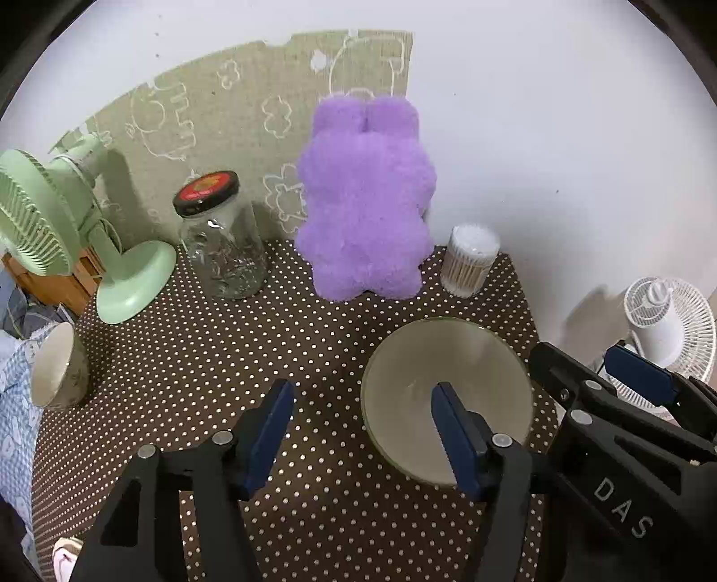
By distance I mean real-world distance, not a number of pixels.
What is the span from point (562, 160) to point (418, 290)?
269 mm

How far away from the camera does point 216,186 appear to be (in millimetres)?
214

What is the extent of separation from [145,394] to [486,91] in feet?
1.652

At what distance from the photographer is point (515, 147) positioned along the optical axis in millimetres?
250

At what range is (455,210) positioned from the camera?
0.337 meters

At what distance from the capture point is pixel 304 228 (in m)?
0.270

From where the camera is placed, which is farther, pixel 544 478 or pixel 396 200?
pixel 396 200

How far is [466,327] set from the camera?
0.205 m

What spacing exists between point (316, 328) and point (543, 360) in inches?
8.81

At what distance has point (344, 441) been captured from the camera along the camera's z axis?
216 millimetres

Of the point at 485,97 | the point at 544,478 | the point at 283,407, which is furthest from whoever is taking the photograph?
the point at 485,97

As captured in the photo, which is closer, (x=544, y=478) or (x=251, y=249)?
(x=544, y=478)

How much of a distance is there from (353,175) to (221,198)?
0.402 feet

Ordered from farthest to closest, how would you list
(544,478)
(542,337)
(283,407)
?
(542,337)
(283,407)
(544,478)

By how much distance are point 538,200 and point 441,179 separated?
14.7 cm

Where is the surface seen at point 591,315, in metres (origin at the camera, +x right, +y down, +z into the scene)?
(0.550, 0.009, 0.489)

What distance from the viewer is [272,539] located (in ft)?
0.518

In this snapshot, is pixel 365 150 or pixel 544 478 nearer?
pixel 544 478

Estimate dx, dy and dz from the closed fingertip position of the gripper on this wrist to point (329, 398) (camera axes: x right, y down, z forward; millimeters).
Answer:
(-28, 43, 108)

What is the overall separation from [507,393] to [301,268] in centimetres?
27.1

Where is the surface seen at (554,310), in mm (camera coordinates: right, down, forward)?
(412, -3, 485)

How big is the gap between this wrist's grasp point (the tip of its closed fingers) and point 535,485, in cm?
9.1

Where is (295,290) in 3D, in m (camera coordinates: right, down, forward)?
(-0.077, -0.025, 0.318)

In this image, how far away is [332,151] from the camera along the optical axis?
22.4 centimetres

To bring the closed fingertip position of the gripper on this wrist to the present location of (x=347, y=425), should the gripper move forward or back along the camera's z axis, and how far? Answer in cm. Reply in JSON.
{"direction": "forward", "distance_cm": 9.4}

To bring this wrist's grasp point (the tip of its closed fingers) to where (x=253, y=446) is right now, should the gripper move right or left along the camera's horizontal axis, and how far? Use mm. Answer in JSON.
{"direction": "left", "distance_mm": 33}

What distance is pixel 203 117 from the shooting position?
0.233 m
